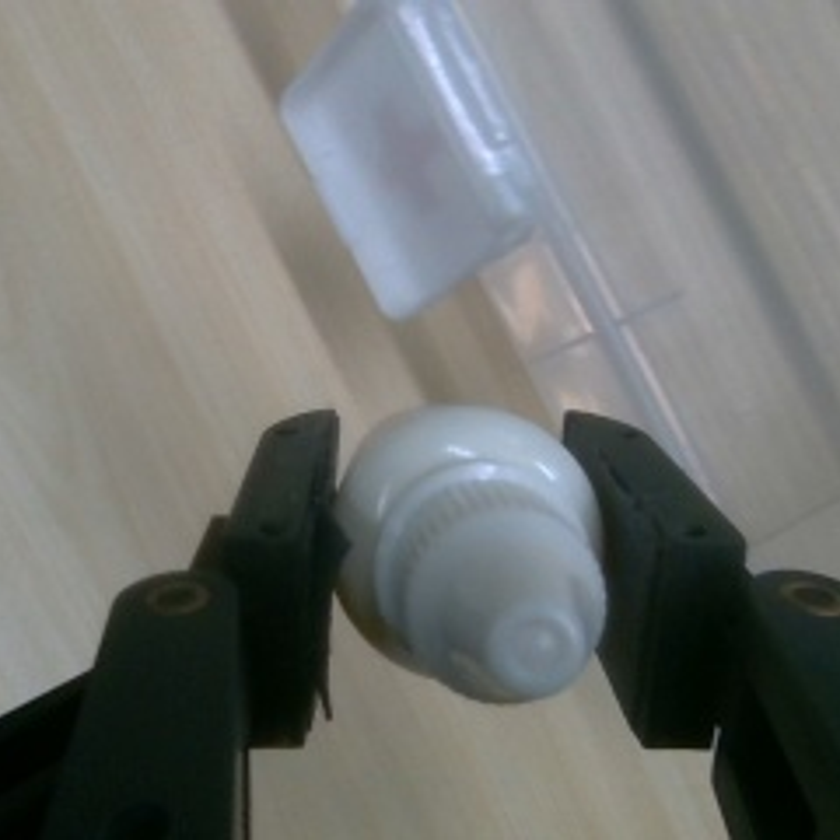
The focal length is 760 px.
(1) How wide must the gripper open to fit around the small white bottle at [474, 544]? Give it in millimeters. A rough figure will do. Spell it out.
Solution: twenty-seven millimetres
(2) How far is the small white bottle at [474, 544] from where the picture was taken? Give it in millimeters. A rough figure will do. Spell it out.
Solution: seventy-two millimetres
